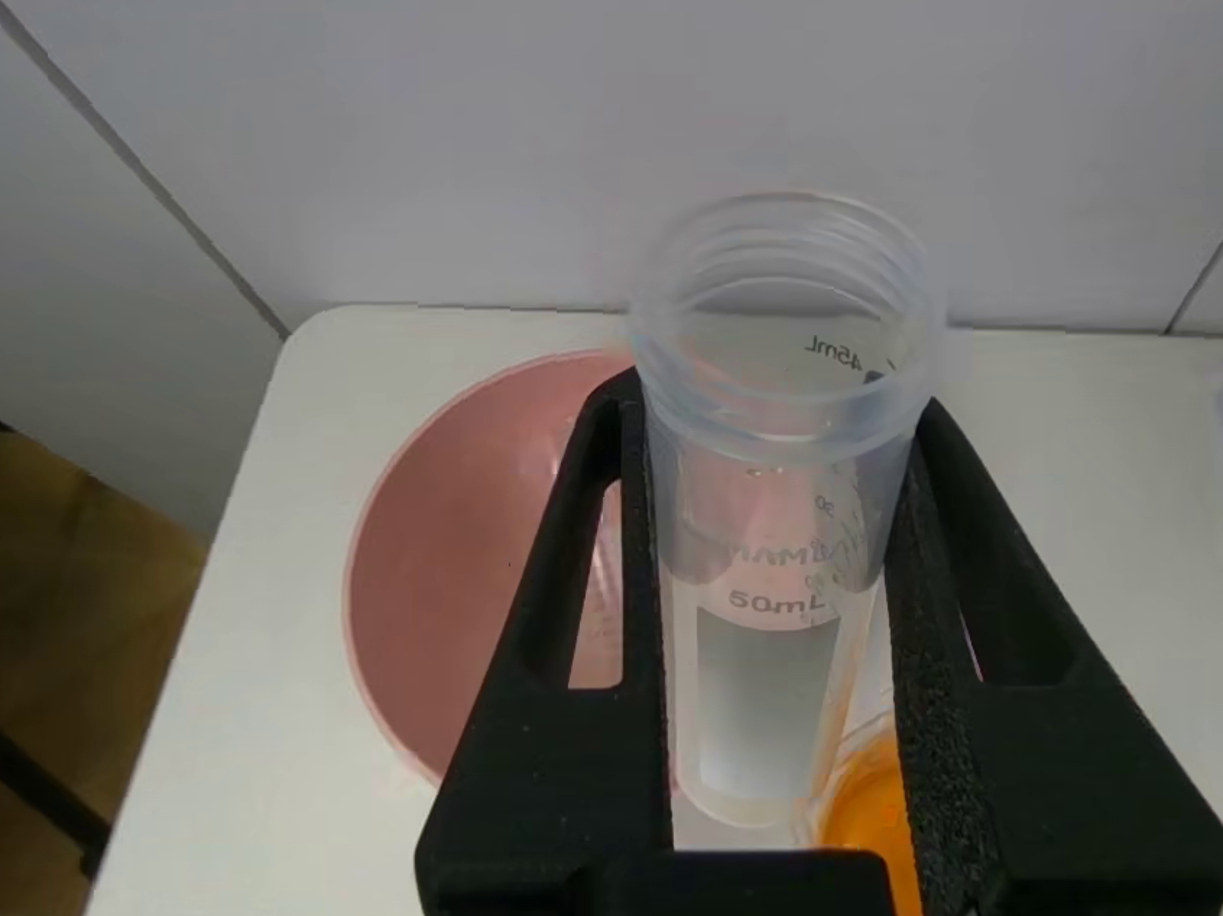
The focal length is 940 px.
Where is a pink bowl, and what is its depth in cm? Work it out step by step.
Location: (460, 491)
Edge pixels: (373, 710), (530, 361)
Size in pixels = sqrt((530 - 373)^2 + (710 - 361)^2) = 383 px
Physical size: about 12.2 cm
Depth = focal length * physical size / size in pixels = 940 * 12.2 / 383 = 29.9 cm
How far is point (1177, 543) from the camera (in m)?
0.347
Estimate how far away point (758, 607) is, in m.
0.116
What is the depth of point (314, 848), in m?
0.333
